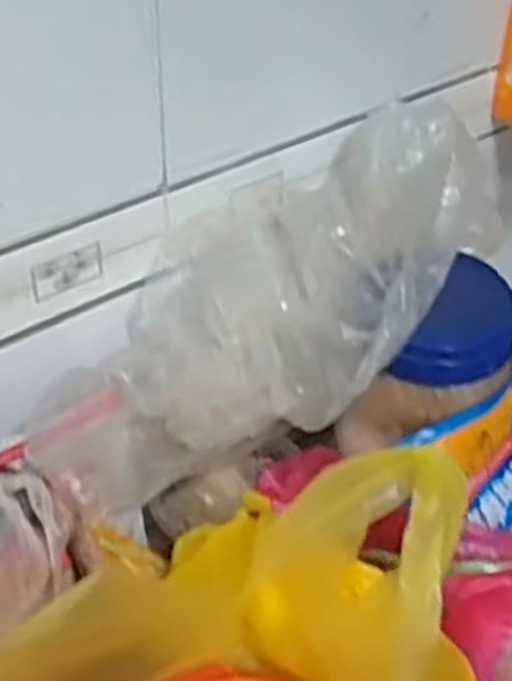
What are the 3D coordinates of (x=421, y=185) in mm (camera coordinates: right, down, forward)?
(105, -98, 616)

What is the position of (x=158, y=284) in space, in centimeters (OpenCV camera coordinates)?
(-6.2, -3.6, 64.1)

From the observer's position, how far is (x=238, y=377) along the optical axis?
59.2cm

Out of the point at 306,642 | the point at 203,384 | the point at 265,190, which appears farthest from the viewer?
the point at 265,190

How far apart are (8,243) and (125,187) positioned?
7.8cm

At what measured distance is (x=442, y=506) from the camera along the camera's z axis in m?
0.417

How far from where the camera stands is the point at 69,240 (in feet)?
1.938

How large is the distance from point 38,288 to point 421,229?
0.231 meters

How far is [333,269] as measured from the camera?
60.9cm

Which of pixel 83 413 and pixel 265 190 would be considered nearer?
pixel 83 413

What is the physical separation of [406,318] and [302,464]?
0.466ft

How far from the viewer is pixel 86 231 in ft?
1.957

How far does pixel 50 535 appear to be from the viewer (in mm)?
531

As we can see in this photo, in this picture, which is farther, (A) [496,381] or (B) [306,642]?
(A) [496,381]

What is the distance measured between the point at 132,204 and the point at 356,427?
205 millimetres

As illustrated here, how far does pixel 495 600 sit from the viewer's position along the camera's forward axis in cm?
61.2

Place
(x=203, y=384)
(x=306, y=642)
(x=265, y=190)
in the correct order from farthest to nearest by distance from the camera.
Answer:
(x=265, y=190) > (x=203, y=384) > (x=306, y=642)

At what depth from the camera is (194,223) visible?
63.9cm

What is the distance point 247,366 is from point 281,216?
0.116 metres

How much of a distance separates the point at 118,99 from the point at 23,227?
95 mm

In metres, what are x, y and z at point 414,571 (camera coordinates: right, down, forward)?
(0.067, 0.096, 0.412)

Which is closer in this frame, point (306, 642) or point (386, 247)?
point (306, 642)

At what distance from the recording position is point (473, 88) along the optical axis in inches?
32.55
